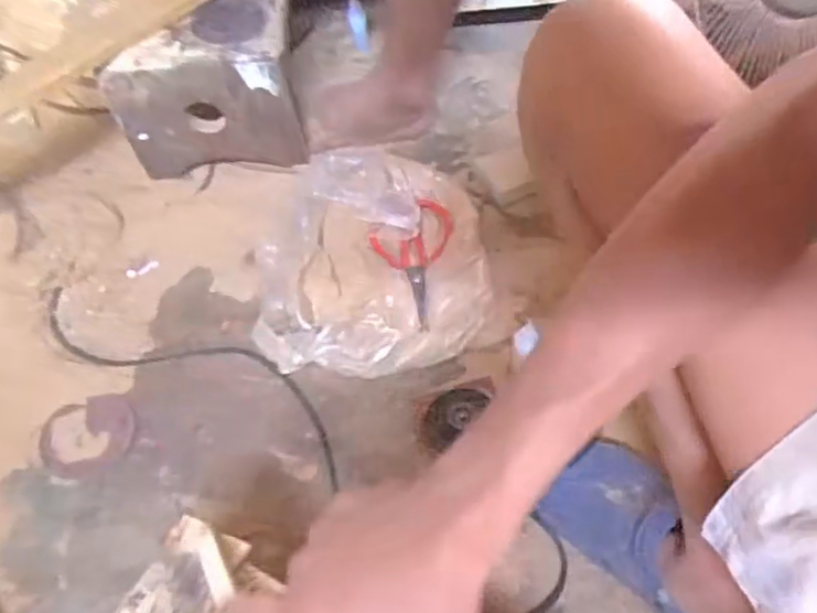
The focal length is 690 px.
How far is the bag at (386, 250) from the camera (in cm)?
82.8
